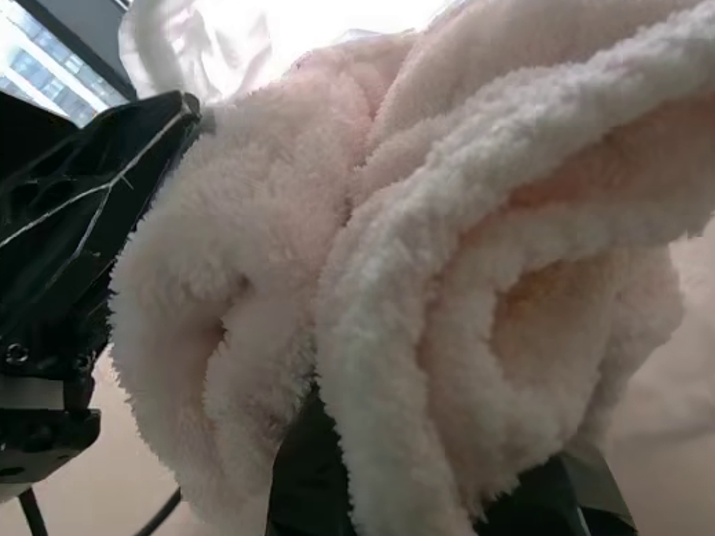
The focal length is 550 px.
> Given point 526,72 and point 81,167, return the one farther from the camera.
point 81,167
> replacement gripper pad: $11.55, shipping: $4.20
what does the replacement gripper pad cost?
$11.55
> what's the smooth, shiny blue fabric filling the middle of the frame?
The fabric in the middle is fluffy and pale pink, not smooth, shiny or blue.
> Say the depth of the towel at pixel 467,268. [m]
0.056 m
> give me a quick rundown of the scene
A fluffy pale pink cloth is bunched up in folds close to the camera, with black gripper-like parts at the left and bottom edges. Behind it is a plain light surface, with bright light coming in at the top. A window at the top left shows a building outside.
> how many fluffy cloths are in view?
Just one
